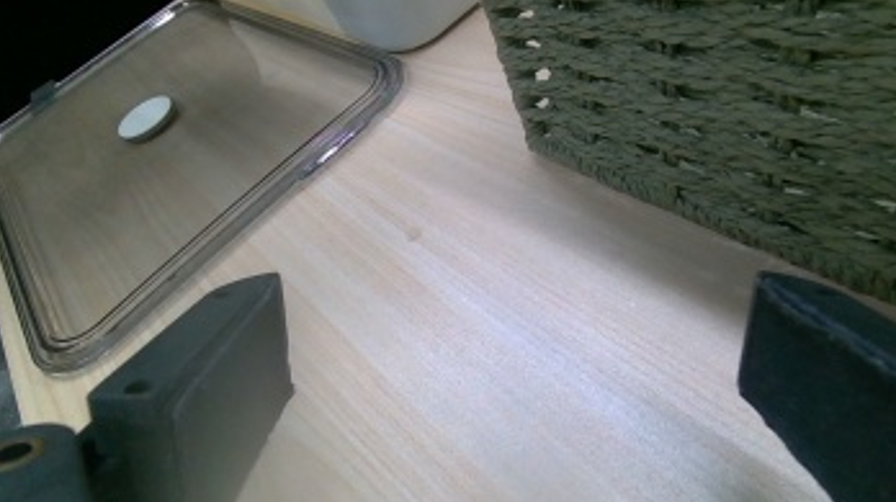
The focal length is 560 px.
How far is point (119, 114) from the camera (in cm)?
35.8
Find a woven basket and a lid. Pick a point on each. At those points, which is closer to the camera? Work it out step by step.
Woven basket: pixel (771, 91), depth ≈ 11.5 cm
Lid: pixel (145, 155), depth ≈ 31.0 cm
Depths: 11.5 < 31.0
Closer: woven basket
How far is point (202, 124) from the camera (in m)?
0.31
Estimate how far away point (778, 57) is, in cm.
10.9
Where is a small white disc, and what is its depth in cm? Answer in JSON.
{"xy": [145, 119], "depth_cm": 32.5}
